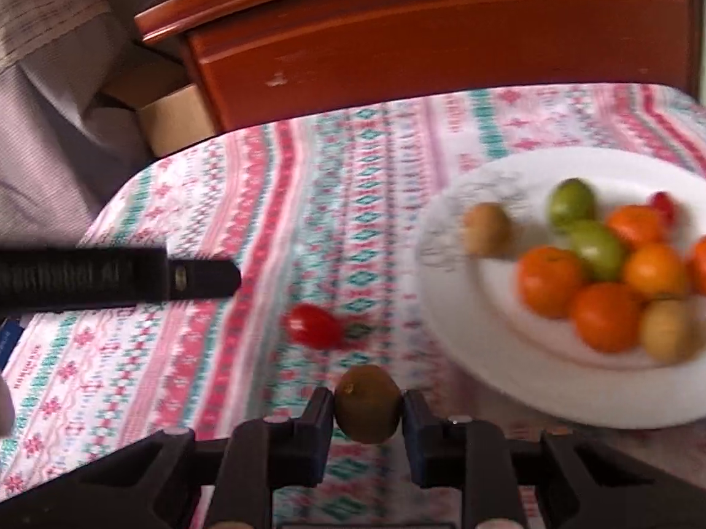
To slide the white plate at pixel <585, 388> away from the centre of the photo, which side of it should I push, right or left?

left

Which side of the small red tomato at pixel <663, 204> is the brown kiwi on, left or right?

left

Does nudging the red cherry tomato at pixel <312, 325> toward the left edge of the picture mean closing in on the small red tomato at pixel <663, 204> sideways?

no

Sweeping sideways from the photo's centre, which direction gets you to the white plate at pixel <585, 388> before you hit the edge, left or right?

right

